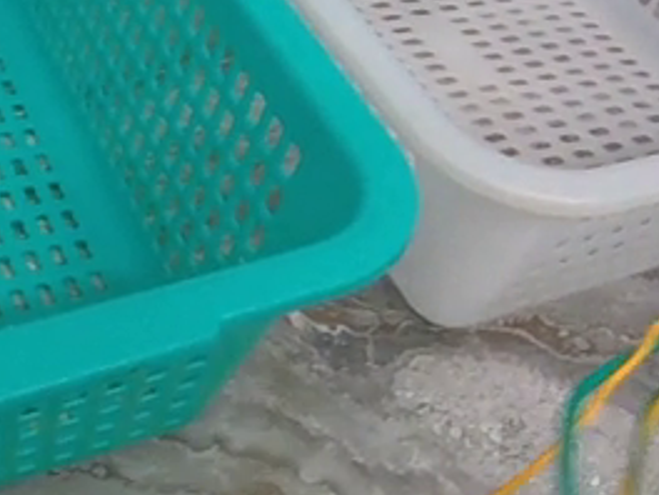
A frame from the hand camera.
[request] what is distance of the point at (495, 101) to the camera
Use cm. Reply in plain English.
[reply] 42.5 cm or so.
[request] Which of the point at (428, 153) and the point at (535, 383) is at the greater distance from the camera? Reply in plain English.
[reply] Looks like the point at (535, 383).
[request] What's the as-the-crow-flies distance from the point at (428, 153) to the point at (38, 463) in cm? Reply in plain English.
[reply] Roughly 13.2 cm.
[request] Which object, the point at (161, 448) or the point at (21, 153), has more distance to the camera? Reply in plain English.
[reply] My answer is the point at (21, 153).
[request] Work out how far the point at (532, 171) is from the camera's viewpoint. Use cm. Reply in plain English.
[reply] 23.9 cm or so.
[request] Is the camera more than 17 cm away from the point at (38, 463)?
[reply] yep
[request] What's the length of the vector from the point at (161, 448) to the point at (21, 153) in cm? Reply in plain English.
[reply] Just about 13.2 cm.
